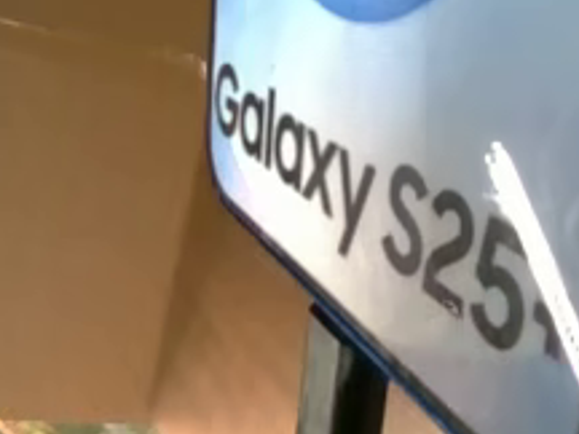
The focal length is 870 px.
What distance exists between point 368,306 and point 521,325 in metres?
0.018

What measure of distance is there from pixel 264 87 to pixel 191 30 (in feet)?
2.575

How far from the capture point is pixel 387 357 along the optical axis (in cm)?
7.3

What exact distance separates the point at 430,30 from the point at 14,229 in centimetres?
84.3

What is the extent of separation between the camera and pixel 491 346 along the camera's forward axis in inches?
2.42

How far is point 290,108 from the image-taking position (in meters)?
0.084

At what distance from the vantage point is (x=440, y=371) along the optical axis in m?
0.067

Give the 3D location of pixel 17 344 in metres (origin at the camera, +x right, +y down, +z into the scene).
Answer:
(-0.276, 0.130, 0.905)

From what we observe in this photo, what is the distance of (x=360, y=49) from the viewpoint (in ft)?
0.242

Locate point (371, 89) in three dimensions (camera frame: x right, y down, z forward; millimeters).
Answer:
(7, -11, 72)

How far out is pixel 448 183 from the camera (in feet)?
0.212

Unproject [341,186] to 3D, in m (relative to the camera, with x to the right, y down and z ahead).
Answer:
(0.005, -0.003, 0.077)

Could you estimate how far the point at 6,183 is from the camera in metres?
0.843

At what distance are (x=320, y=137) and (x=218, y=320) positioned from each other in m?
0.741

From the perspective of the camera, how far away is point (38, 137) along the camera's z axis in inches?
32.94

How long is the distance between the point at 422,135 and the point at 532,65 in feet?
0.040

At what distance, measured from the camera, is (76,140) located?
2.787ft
